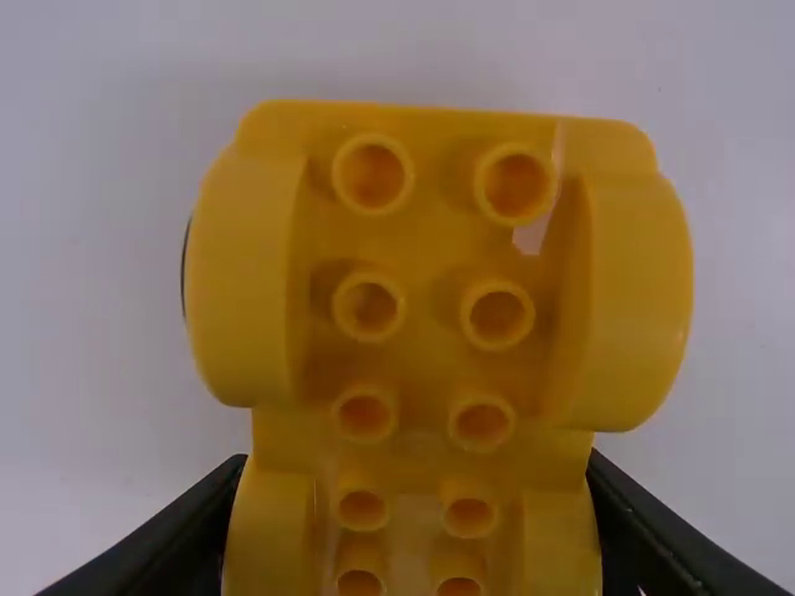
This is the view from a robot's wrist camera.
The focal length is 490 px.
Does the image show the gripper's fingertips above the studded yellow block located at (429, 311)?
no
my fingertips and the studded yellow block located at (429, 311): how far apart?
4.4 centimeters
